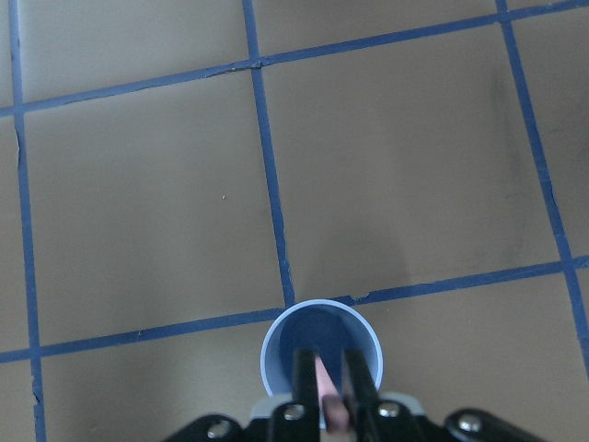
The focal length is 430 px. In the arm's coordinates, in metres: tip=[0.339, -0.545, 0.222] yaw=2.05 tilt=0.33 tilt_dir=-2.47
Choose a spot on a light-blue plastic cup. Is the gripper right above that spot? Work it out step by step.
Light-blue plastic cup: at (324, 326)
Where the gripper would land: (329, 341)
Gap right in the picture: about -0.004 m
Gap up in the picture: about 0.012 m
Picture right, in the arm's axes = (cos(yaw), sin(yaw)) = (cos(2.05), sin(2.05)) = (-0.461, 0.887)
Picture up, in the arm's axes = (-sin(yaw), cos(yaw)) = (-0.887, -0.461)
Move = gap right * picture right + gap up * picture up = -0.004 * (-0.461, 0.887) + 0.012 * (-0.887, -0.461) = (-0.009, -0.009) m
Target = tip + move = (0.339, -0.545) + (-0.009, -0.009) = (0.330, -0.554) m
Length of the move = sqrt((-0.009)^2 + (-0.009)^2) = 0.013 m
Lined up (within 0.02 m)? 0.013 < 0.02, so yes
